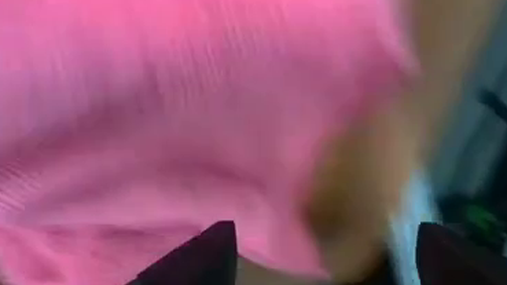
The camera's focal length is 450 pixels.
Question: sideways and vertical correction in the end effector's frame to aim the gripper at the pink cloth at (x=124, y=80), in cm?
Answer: 6.6 cm left / 3.2 cm up

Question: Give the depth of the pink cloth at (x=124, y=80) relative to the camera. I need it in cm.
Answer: 14.8 cm

